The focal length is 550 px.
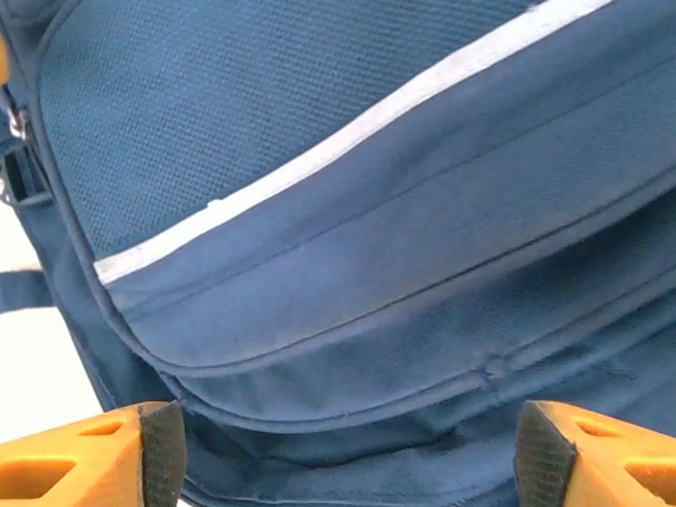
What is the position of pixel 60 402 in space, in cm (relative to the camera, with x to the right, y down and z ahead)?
(-15.6, 8.4, 31.2)

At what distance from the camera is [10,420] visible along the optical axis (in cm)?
32.8

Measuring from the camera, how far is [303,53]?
171 millimetres

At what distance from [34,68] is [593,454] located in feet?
0.783

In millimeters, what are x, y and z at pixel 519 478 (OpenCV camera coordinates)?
(31, 38, 94)

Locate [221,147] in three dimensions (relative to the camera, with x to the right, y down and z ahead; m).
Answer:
(-0.039, -0.035, 0.182)

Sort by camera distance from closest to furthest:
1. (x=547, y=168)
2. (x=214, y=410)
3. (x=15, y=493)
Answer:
1. (x=15, y=493)
2. (x=547, y=168)
3. (x=214, y=410)

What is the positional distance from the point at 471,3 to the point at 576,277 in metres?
0.085

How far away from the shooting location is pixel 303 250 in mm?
178

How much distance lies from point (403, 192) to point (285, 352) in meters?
0.066

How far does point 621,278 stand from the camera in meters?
0.154

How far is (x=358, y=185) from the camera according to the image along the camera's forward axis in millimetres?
165

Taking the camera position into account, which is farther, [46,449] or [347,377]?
[347,377]

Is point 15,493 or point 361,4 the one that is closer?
point 15,493

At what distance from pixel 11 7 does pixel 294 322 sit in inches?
7.08

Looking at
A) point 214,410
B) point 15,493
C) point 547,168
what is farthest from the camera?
point 214,410

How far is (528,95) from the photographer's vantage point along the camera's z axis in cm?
15.0

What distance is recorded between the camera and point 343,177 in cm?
16.5

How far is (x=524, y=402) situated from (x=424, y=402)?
0.031 meters

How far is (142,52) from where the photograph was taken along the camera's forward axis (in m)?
0.195

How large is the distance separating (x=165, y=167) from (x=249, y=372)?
3.09 inches

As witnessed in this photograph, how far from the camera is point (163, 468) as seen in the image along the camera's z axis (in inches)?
3.47

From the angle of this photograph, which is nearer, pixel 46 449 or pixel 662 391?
pixel 46 449
